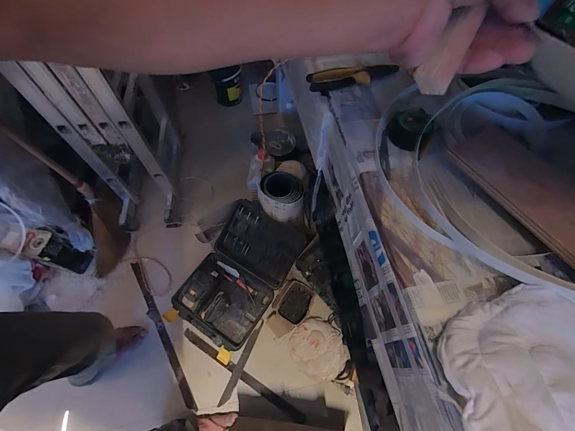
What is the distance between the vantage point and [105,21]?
174 mm

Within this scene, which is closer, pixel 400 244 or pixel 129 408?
pixel 400 244

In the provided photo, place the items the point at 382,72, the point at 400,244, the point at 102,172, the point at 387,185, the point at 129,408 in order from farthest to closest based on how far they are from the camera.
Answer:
the point at 102,172 → the point at 129,408 → the point at 382,72 → the point at 387,185 → the point at 400,244

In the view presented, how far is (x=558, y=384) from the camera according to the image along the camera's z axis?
0.897 feet

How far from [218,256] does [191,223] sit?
23.9 centimetres

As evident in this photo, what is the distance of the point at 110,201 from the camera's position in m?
1.221

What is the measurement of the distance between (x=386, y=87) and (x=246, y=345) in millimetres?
941

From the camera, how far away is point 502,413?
259mm

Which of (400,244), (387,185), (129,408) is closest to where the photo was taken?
(400,244)

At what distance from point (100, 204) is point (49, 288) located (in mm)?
395

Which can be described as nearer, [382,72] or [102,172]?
[382,72]

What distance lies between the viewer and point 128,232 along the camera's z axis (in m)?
1.225

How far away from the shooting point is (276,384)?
94.9cm

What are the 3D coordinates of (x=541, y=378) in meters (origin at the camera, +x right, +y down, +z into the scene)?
(0.262, 0.169, 0.279)

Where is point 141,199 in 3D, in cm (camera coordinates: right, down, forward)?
(-70.1, -7.9, 129.6)

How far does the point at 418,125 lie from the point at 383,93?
0.139 meters

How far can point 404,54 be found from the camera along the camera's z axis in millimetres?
200

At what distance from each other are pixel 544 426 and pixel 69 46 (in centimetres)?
50.8

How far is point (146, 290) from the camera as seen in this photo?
1.103m

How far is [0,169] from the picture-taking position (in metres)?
0.849

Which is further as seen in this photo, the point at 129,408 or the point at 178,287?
the point at 178,287

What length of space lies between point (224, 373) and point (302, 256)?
1.673 feet

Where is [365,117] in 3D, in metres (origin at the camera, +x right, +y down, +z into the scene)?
(0.148, -0.187, 0.512)
